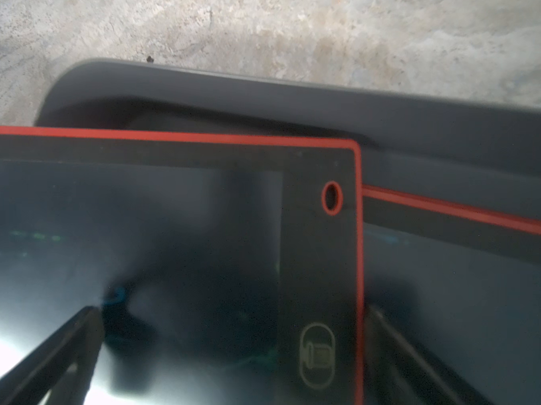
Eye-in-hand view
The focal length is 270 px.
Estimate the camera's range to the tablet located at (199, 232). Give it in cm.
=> ~9.9 centimetres
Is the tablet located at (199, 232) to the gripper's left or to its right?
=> left
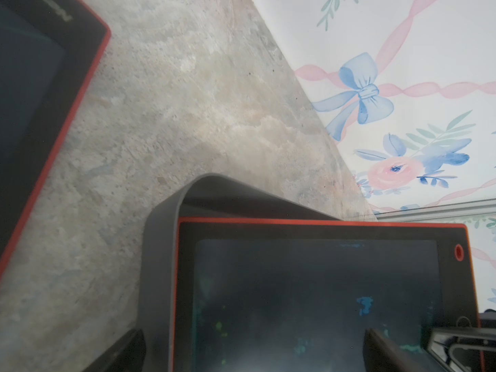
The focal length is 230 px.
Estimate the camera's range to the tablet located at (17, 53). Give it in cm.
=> ~9.3 centimetres
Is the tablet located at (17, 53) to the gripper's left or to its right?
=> left
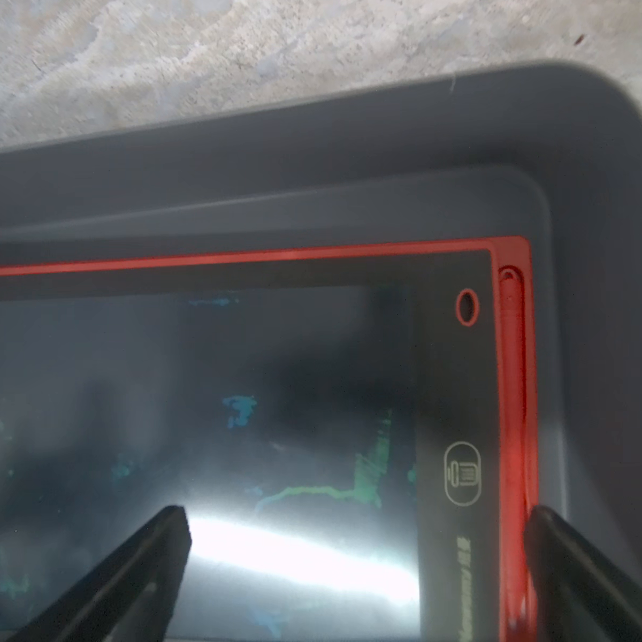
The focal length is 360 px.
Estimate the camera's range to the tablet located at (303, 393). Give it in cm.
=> ~11.9 centimetres
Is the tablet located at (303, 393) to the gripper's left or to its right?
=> left
